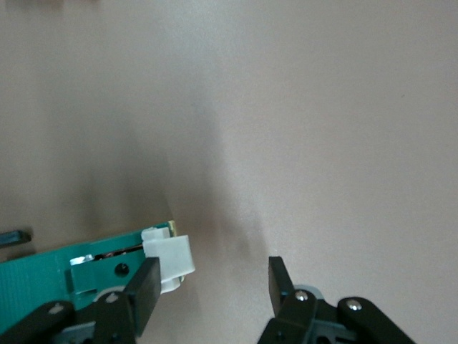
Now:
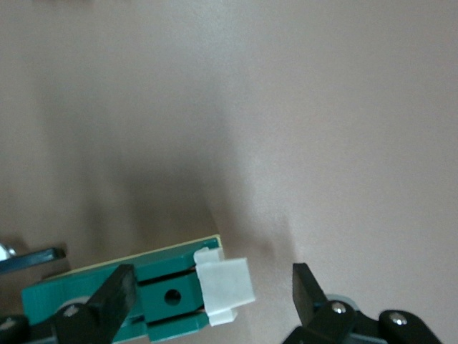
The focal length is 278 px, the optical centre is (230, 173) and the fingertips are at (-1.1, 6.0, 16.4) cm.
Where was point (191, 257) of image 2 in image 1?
[139, 235]
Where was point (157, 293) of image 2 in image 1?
[108, 266]
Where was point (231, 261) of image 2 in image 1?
[173, 238]
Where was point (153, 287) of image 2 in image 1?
[105, 261]
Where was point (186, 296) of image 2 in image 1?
[133, 269]
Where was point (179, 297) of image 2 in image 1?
[128, 270]
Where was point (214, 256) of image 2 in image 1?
[159, 234]
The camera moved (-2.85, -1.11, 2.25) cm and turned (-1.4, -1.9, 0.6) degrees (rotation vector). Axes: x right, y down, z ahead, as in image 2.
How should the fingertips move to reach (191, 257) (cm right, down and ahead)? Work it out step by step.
In image 1: (139, 235)
Lens distortion: small
Without the rotation = (139, 235) rotated by (1.4, 1.9, -0.6) degrees = (150, 228)
Parallax in x = 150 - 191 = -41 px
Pixels from centre = 150 - 230 = -80 px
Depth = (focal length * move right - pixels from centre * move ahead) / parallax = (278 * (-2.85) - (-80) * 2.25) / (-41) = (-792.3 - (-180)) / (-41) = -612.3 / (-41) = 14.9 cm
Right of the camera = (x - centre x) * depth / focal length = (191 - 230) * 14.9 / 278 = -2.1 cm
Down from the camera = (y - centre y) * depth / focal length = (257 - 173) * 14.9 / 278 = 4.5 cm
Offset = (right, down, depth) - fingertips = (-2.1, 4.5, 14.9) - (-1.1, 6.0, 16.4) = (-1.0, -1.5, -1.5) cm
Between the fingers? maybe
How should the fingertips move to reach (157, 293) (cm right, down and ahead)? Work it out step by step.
In image 1: (108, 266)
Lens distortion: small
Without the rotation = (108, 266) rotated by (1.4, 1.9, -0.6) degrees = (121, 258)
Parallax in x = 121 - 157 = -36 px
Pixels from centre = 121 - 230 = -109 px
Depth = (focal length * move right - pixels from centre * move ahead) / parallax = (278 * (-2.85) - (-109) * 2.25) / (-36) = (-792.3 - (-245.25)) / (-36) = -547.05 / (-36) = 15.2 cm
Right of the camera = (x - centre x) * depth / focal length = (157 - 230) * 15.2 / 278 = -4.0 cm
Down from the camera = (y - centre y) * depth / focal length = (293 - 173) * 15.2 / 278 = 6.6 cm
Offset = (right, down, depth) - fingertips = (-4.0, 6.6, 15.2) - (-1.1, 6.0, 16.4) = (-2.9, 0.6, -1.2) cm
Between the fingers? maybe
